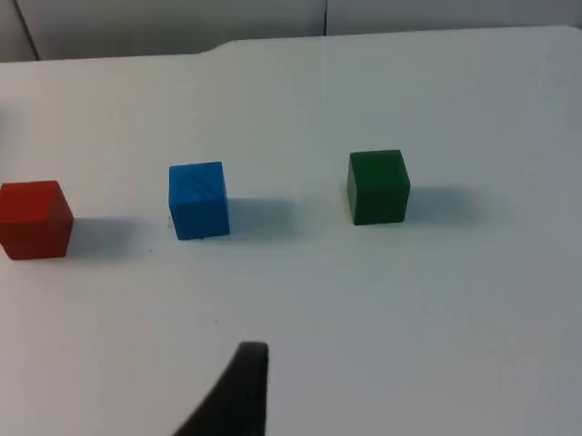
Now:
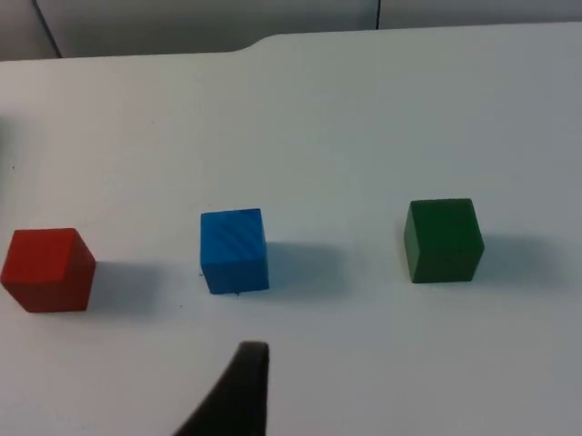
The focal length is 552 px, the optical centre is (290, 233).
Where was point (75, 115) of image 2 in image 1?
[54, 105]
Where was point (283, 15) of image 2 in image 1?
[241, 25]
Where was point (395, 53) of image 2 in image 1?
[339, 52]
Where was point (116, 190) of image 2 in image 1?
[92, 162]
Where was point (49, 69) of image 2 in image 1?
[31, 69]
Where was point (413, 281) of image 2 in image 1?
[354, 223]
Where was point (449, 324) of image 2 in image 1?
[385, 255]
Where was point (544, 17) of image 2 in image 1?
[468, 25]
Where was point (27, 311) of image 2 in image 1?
[12, 259]
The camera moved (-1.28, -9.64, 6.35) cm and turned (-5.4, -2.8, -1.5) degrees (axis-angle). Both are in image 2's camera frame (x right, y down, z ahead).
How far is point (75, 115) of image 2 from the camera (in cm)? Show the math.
Match in image 1: (54, 105)
Lens distortion: small
With the camera's turn undone = (54, 105) rotated by (5.4, 2.8, 1.5) degrees = (84, 46)
Disparity in y = 46 − 115 = -69 px
Pixels from centre = 46 − 233 = -187 px
Depth = (focal length × move down − pixels from centre × move ahead) ÷ disparity = (552 × (-9.64) − (-187) × 6.35) ÷ (-69) = (-5321.28 − (-1187.45)) ÷ (-69) = -4133.83 ÷ (-69) = 59.9 cm
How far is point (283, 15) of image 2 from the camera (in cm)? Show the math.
Match in image 1: (241, 25)
Lens distortion: small
With the camera's turn undone = (241, 25) rotated by (5.4, 2.8, 1.5) degrees = (273, -37)
Disparity in y = -37 − 15 = -52 px
Pixels from centre = -37 − 233 = -270 px
Depth = (focal length × move down − pixels from centre × move ahead) ÷ disparity = (552 × (-9.64) − (-270) × 6.35) ÷ (-52) = (-5321.28 − (-1714.5)) ÷ (-52) = -3606.78 ÷ (-52) = 69.4 cm
